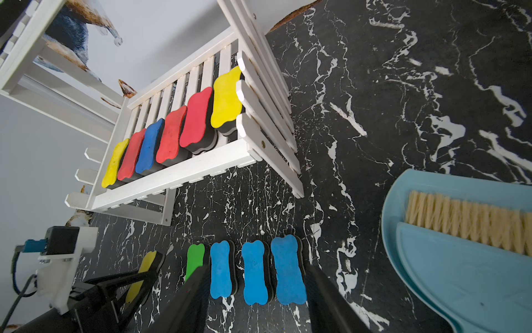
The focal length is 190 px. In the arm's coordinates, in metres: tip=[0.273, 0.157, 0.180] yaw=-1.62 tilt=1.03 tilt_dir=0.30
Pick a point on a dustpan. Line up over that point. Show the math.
Dustpan: pixel (470, 279)
Spot straight below the gripper: (327, 273)
Offset right in the image ≈ 0.120 m
Offset up in the image ≈ -0.002 m
Image right, in the arm's axes = (cos(yaw), sin(yaw)) = (cos(-1.62), sin(-1.62)) = (-0.049, -0.999)
Image up, in the arm's axes = (-sin(yaw), cos(yaw)) = (0.999, -0.049)
Move = offset right × image right + offset up × image up = 0.120 × (-0.049, -0.999) + (-0.002) × (0.999, -0.049) = (-0.008, -0.120) m
Goal = tip + move = (0.273, 0.157) + (-0.008, -0.120) = (0.265, 0.037) m
Distance to move = √((-0.008)² + (-0.120)²) = 0.120 m
Lined up already (within 0.02 m)? 0.120 ≥ 0.02, so no
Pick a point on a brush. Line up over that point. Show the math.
Brush: pixel (438, 208)
Spot straight below the gripper: (327, 273)
Offset right in the image ≈ 0.120 m
Offset up in the image ≈ 0.056 m
Image right, in the arm's axes = (cos(yaw), sin(yaw)) = (cos(-1.62), sin(-1.62)) = (-0.049, -0.999)
Image up, in the arm's axes = (-sin(yaw), cos(yaw)) = (0.999, -0.049)
Move = offset right × image right + offset up × image up = 0.120 × (-0.049, -0.999) + 0.056 × (0.999, -0.049) = (0.050, -0.123) m
Goal = tip + move = (0.273, 0.157) + (0.050, -0.123) = (0.323, 0.034) m
Distance to move = √(0.050² + (-0.123)²) = 0.133 m
Lined up already (within 0.02 m)? 0.133 ≥ 0.02, so no
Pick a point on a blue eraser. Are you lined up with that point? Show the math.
Blue eraser: pixel (291, 289)
Spot straight below the gripper: (327, 273)
Offset right in the image ≈ -0.040 m
Offset up in the image ≈ -0.016 m
Image right, in the arm's axes = (cos(yaw), sin(yaw)) = (cos(-1.62), sin(-1.62)) = (-0.049, -0.999)
Image up, in the arm's axes = (-sin(yaw), cos(yaw)) = (0.999, -0.049)
Move = offset right × image right + offset up × image up = -0.040 × (-0.049, -0.999) + (-0.016) × (0.999, -0.049) = (-0.014, 0.041) m
Goal = tip + move = (0.273, 0.157) + (-0.014, 0.041) = (0.259, 0.198) m
Distance to move = √((-0.014)² + 0.041²) = 0.043 m
Lined up (within 0.02 m)? 0.043 ≥ 0.02, so no
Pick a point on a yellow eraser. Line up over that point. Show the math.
Yellow eraser: pixel (109, 178)
Spot straight below the gripper: (327, 273)
Offset right in the image ≈ -0.248 m
Offset up in the image ≈ 0.109 m
Image right, in the arm's axes = (cos(yaw), sin(yaw)) = (cos(-1.62), sin(-1.62)) = (-0.049, -0.999)
Image up, in the arm's axes = (-sin(yaw), cos(yaw)) = (0.999, -0.049)
Move = offset right × image right + offset up × image up = -0.248 × (-0.049, -0.999) + 0.109 × (0.999, -0.049) = (0.121, 0.242) m
Goal = tip + move = (0.273, 0.157) + (0.121, 0.242) = (0.394, 0.399) m
Distance to move = √(0.121² + 0.242²) = 0.271 m
Lined up already (within 0.02 m)? 0.271 ≥ 0.02, so no
